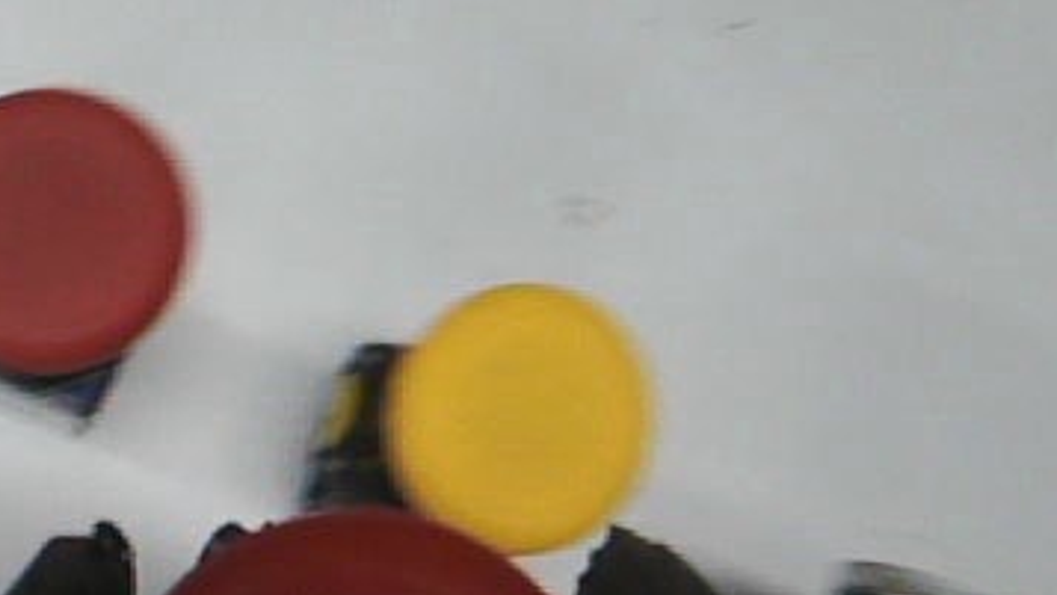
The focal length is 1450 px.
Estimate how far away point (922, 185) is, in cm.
30.9
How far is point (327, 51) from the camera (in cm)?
28.6
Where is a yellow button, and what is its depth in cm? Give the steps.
Location: (516, 424)
Endpoints: (405, 357), (639, 470)
Size in the image = √((639 - 405)² + (470 - 357)²) = 260 px
Actual size ≈ 3.6 cm
Depth = focal length × actual size / size in the image = 1450 × 3.6 / 260 = 20.1 cm
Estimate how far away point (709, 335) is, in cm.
29.3
